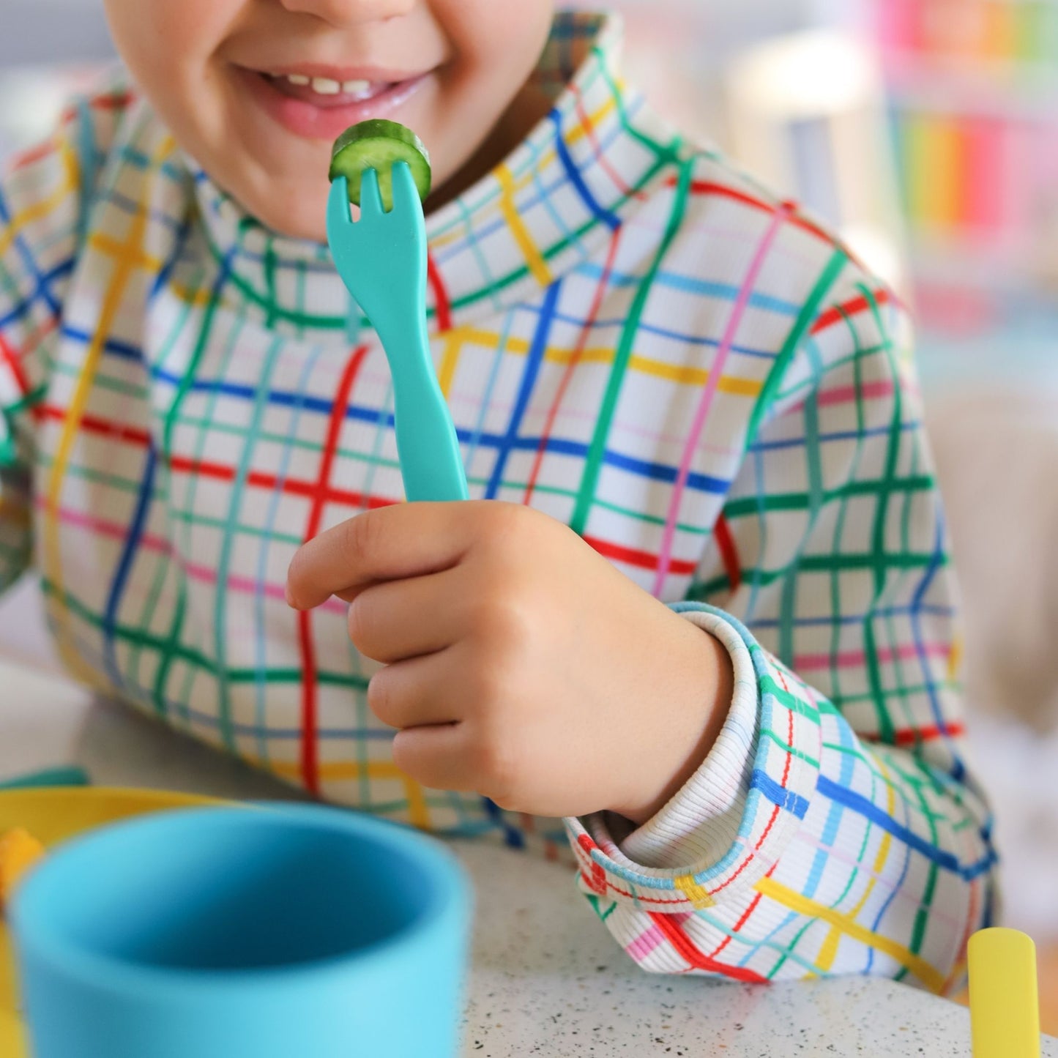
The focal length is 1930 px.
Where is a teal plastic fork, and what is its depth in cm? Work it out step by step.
Position in the image: (400, 323)
Edges: (365, 171), (441, 498)
Span in pixels = √((441 − 365)² + (498 − 171)²) = 336 px
True span ≈ 7.1 cm
Distance from the camera = focal length × true span ÷ span in pixels = 1930 × 7.1 ÷ 336 = 40.8 cm
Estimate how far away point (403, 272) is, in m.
0.410
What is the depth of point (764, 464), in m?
0.568
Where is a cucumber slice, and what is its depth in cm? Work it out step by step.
Position in the image: (379, 157)
Edges: (332, 151), (428, 163)
Span in pixels = √((428 − 332)² + (163 − 151)²) = 97 px
True span ≈ 2.2 cm
Distance from the camera = focal length × true span ÷ span in pixels = 1930 × 2.2 ÷ 97 = 43.8 cm
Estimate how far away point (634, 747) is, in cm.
44.2
